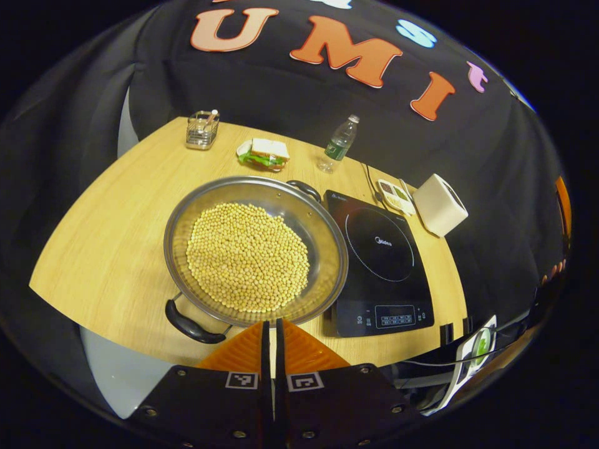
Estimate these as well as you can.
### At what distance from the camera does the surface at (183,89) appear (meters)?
~0.556 m

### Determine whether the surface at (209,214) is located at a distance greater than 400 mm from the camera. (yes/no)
no

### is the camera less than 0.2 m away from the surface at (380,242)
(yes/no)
no

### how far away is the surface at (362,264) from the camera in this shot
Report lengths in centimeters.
~32.5 cm

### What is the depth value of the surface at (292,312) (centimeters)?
~24.0 cm

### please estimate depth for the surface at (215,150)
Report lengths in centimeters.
~49.7 cm

